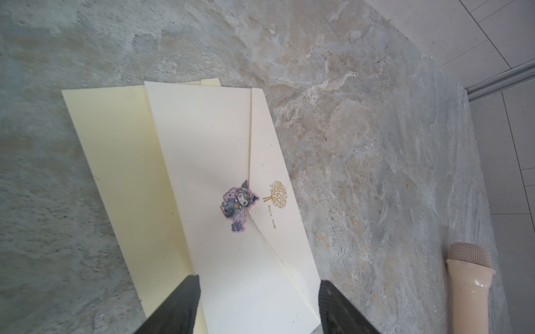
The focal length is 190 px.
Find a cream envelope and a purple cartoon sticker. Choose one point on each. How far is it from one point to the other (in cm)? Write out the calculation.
Cream envelope: pixel (255, 266), depth ~ 15.6 cm
Purple cartoon sticker: pixel (238, 198), depth ~ 16.3 cm
Offset in the image plane ~ 5.4 cm
Depth offset = 16.3 - 15.6 = 0.7 cm
Total distance = sqrt(offset in the image plane**2 + depth offset**2) = sqrt(5.4**2 + 0.7**2) = 5.4 cm
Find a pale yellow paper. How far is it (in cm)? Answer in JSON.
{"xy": [110, 113], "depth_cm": 13.2}
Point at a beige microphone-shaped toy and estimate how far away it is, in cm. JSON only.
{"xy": [471, 270], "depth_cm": 27.0}
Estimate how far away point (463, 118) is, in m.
0.455
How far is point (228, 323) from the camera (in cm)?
13.5
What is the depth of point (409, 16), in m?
0.384
